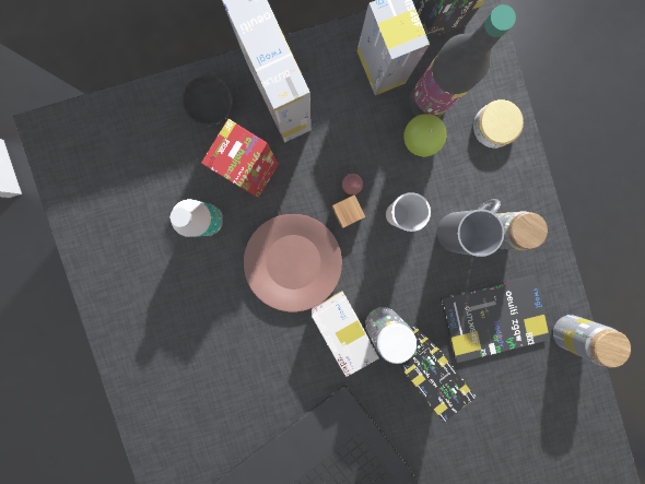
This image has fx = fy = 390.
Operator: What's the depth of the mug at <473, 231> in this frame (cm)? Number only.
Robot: 76.5
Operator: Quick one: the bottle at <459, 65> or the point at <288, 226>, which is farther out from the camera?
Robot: point at <288, 226>
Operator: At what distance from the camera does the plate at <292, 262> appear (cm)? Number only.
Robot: 75.8
